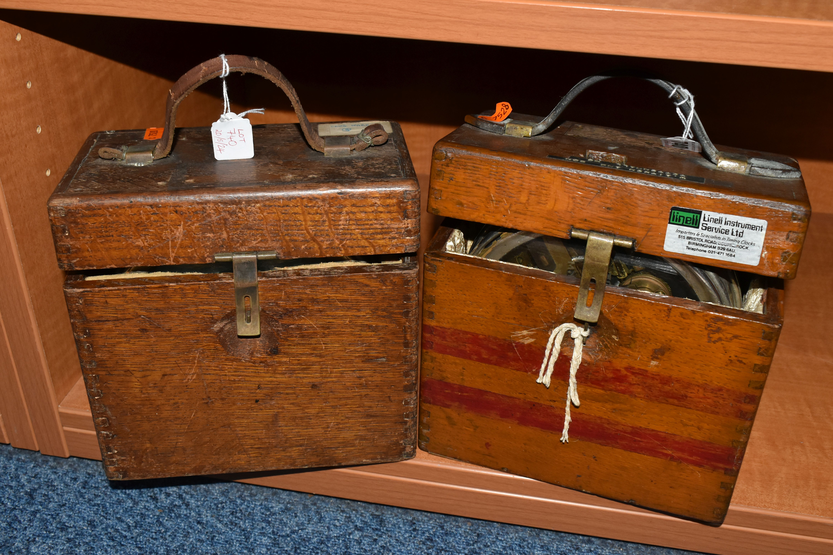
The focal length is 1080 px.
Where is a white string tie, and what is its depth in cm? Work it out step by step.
Position in the image: (573, 366)
Edge pixels: (562, 443), (564, 324)
Span in pixels = √((564 - 562)² + (443 - 324)²) = 119 px
True span ≈ 6.6 cm
Depth = focal length · true span / span in pixels = 1080 · 6.6 / 119 = 59.9 cm
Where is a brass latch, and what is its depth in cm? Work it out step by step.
Position in the image: (595, 270)
Edge pixels: (585, 321), (602, 233)
Span in pixels = √((602 - 585)² + (321 - 233)²) = 90 px
True span ≈ 4.8 cm
Depth = focal length · true span / span in pixels = 1080 · 4.8 / 90 = 57.6 cm
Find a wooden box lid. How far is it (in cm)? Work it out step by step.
Position in the image: (625, 194)
Edge pixels: (431, 164), (805, 224)
Span in pixels = √((805 - 431)² + (224 - 164)²) = 379 px
True span ≈ 20.2 cm
Depth = focal length · true span / span in pixels = 1080 · 20.2 / 379 = 57.6 cm
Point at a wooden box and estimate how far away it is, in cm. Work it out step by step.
Position in the image: (208, 306)
Edge pixels: (51, 203), (415, 386)
Span in pixels = √((415 - 51)² + (386 - 203)²) = 407 px
True span ≈ 22.5 cm
Depth = focal length · true span / span in pixels = 1080 · 22.5 / 407 = 59.7 cm
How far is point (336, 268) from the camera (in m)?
0.597
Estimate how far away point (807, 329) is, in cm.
79.0
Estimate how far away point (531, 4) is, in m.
0.542
